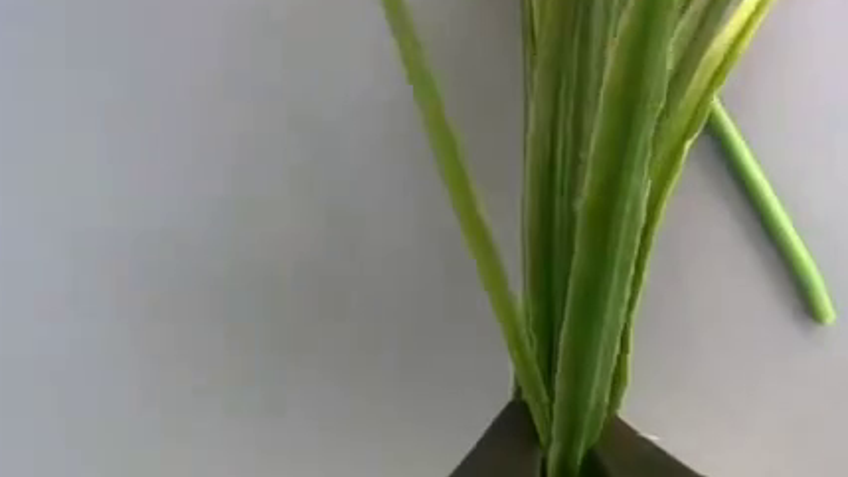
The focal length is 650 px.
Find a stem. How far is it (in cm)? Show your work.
Location: (773, 218)
Opposite edges: (713, 104), (832, 323)
Size in pixels = √((832 - 713)² + (323 - 104)²) = 249 px
Physical size ≈ 5.4 cm
Depth = focal length · physical size / size in pixels = 650 · 5.4 / 249 = 14.1 cm
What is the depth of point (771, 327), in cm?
14.1
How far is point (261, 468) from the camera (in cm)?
14.6
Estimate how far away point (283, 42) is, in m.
0.127
